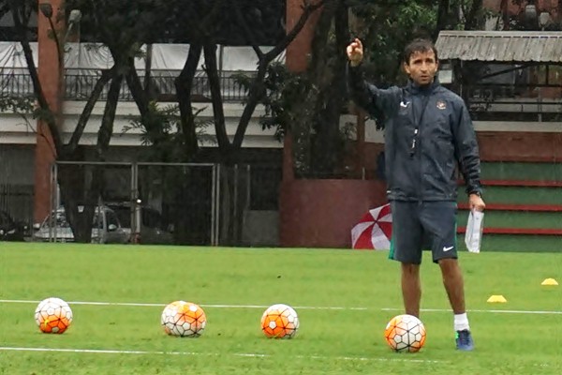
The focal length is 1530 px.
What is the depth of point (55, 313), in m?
10.70
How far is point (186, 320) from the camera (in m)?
10.59
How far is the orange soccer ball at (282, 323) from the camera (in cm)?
1055.5
